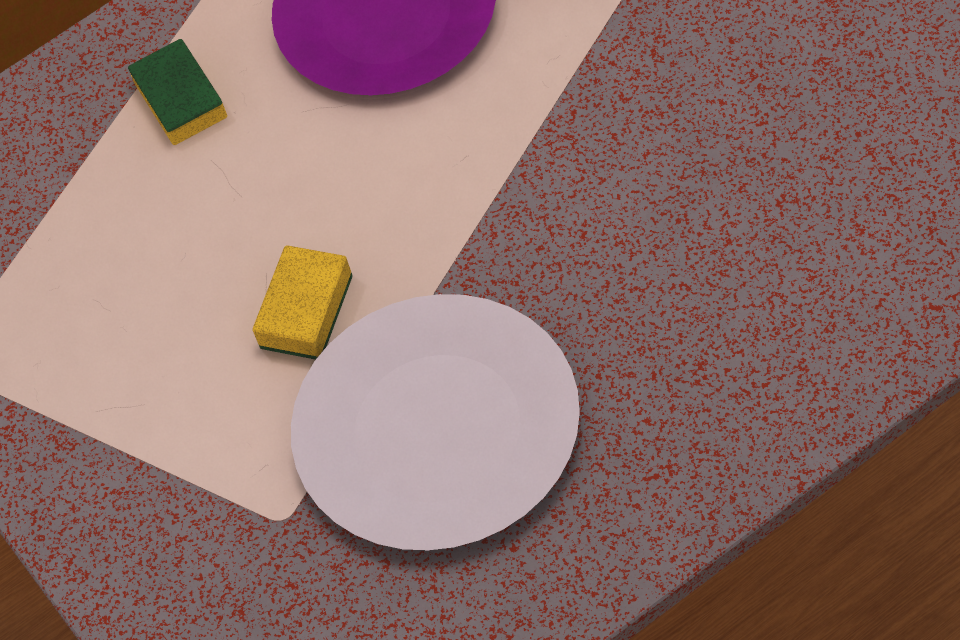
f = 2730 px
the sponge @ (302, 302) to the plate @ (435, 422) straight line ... 0.2 metres.
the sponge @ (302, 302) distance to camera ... 2.6 metres.
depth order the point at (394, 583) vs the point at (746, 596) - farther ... The point at (746, 596).
